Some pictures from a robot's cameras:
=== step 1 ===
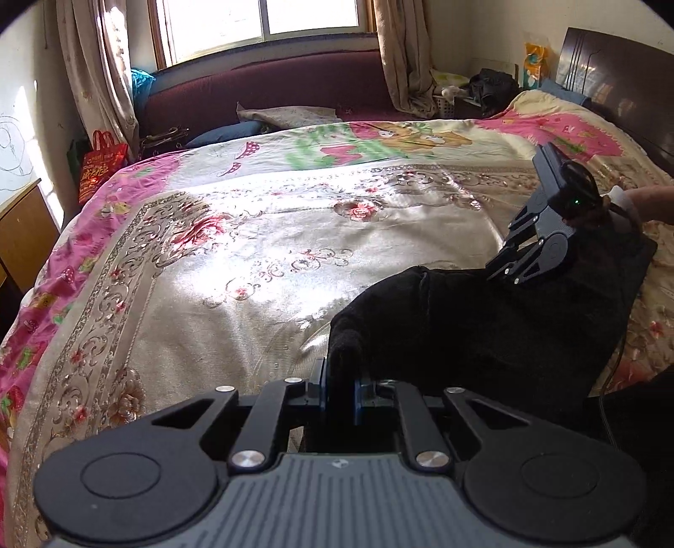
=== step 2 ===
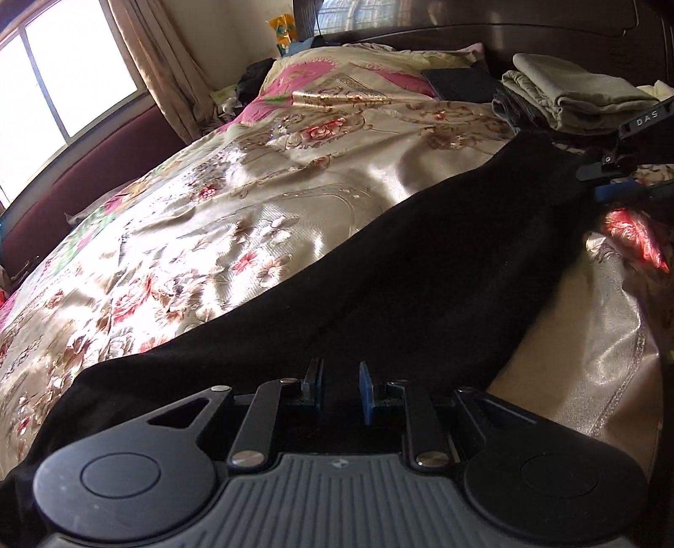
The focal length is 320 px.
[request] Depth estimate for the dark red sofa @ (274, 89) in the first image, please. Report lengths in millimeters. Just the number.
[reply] 1530
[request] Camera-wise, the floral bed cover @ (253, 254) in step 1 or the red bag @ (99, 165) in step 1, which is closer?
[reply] floral bed cover
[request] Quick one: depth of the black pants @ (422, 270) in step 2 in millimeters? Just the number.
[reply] 196
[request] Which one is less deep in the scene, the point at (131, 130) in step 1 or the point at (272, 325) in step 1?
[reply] point at (272, 325) in step 1
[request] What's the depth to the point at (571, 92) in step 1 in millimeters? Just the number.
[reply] 814
